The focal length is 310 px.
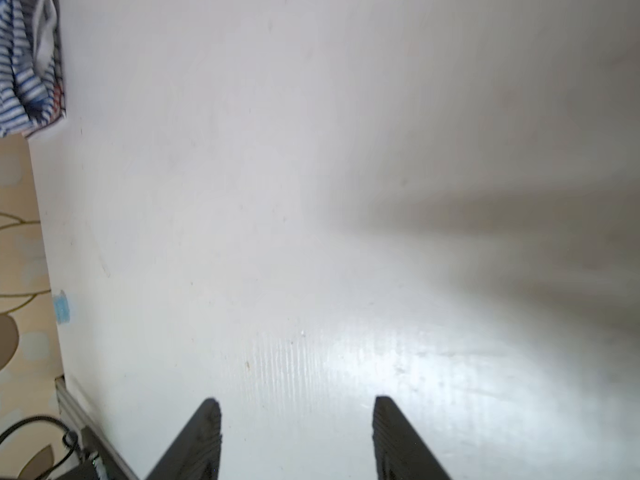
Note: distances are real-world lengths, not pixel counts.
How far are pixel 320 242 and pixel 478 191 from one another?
77mm

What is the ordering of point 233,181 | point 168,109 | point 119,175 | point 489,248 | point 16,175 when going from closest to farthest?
point 489,248, point 233,181, point 168,109, point 119,175, point 16,175

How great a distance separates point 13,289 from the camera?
23.39 inches

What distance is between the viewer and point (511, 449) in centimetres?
12.6

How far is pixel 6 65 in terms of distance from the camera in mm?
338

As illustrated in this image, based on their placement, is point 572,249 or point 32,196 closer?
point 572,249

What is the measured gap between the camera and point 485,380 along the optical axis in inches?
5.04

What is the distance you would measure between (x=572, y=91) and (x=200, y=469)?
0.15 m

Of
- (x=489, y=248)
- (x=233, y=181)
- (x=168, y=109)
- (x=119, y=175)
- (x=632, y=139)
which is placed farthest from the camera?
(x=119, y=175)

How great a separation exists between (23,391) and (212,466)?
83.9 cm

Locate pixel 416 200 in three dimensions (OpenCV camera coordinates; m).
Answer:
(0.040, -0.016, 0.134)

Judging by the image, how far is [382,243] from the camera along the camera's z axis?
5.73 inches

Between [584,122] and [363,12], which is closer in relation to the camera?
[584,122]

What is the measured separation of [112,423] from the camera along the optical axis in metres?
0.43

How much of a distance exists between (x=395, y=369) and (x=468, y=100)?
0.367 feet

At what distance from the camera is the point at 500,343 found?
123 mm

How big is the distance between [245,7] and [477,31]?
130 mm

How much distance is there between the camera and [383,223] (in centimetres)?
14.4

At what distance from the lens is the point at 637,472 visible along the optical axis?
10.6 centimetres

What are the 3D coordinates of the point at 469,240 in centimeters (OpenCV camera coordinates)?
(5.7, 0.0, 12.5)

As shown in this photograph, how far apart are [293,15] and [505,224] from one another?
137mm

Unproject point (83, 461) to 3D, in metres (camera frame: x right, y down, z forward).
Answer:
(-0.377, 0.330, 0.463)
